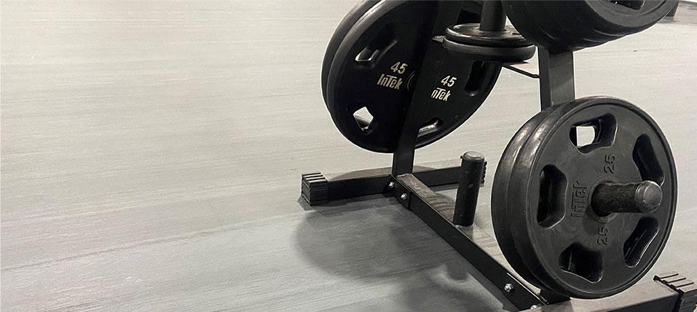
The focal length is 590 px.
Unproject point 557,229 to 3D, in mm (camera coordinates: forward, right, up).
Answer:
(850, 304, -106)

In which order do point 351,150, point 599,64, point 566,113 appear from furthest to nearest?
point 599,64 → point 351,150 → point 566,113

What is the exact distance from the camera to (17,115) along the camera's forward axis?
1757mm

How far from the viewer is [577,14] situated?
79 cm

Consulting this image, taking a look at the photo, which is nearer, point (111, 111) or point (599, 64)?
point (111, 111)

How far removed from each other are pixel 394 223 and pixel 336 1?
3.34 meters

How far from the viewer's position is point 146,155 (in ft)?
5.16

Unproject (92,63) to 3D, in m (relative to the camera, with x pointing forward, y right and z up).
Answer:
(2.32, -1.02, 0.37)

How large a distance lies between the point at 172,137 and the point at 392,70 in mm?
766

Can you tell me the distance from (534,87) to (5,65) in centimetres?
211

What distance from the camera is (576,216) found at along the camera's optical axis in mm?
861

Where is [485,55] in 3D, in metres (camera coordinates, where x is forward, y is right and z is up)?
(1.01, 0.24, 0.17)

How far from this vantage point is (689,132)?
6.68ft

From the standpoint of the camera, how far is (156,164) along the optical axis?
1527 millimetres

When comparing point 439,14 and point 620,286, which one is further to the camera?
point 439,14

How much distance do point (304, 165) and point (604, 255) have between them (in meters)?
0.88

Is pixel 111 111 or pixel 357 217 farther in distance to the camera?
pixel 111 111

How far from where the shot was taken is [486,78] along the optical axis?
4.35 ft

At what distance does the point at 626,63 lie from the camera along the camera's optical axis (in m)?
2.97

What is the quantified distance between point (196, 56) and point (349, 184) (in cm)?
138

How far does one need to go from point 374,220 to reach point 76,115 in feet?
3.44

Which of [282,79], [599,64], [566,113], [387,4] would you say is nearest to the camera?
[566,113]

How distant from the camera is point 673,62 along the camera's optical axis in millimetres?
3105
